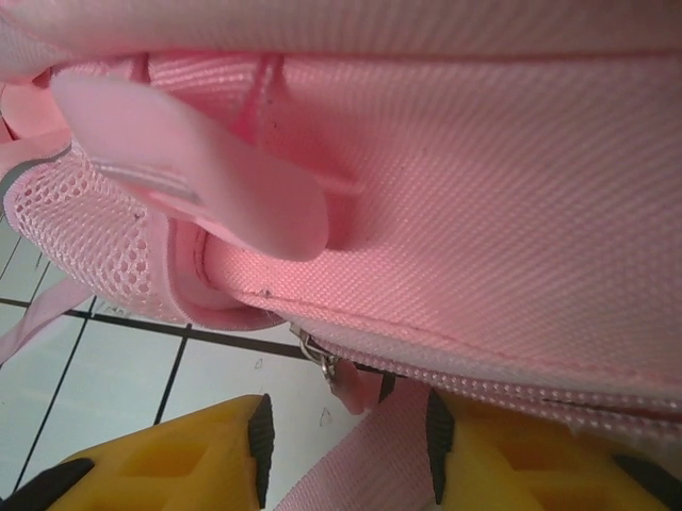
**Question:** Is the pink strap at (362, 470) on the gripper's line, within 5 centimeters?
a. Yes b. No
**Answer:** a

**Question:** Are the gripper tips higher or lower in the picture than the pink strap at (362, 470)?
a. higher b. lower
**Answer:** a

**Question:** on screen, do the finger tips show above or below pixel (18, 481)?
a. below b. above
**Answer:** b

